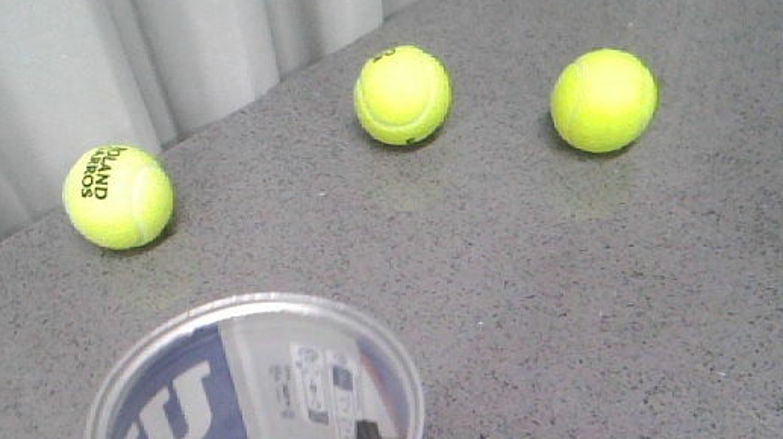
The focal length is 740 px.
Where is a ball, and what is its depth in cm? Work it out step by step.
Location: (603, 94)
Opposite edges: (568, 66), (638, 136)
Span in pixels = √((638 - 568)² + (136 - 66)²) = 99 px
Actual span ≈ 6.7 cm
Depth = focal length · actual span / span in pixels = 740 · 6.7 / 99 = 50.1 cm
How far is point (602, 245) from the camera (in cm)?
47.1
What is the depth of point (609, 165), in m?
0.517
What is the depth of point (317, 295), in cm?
47.2
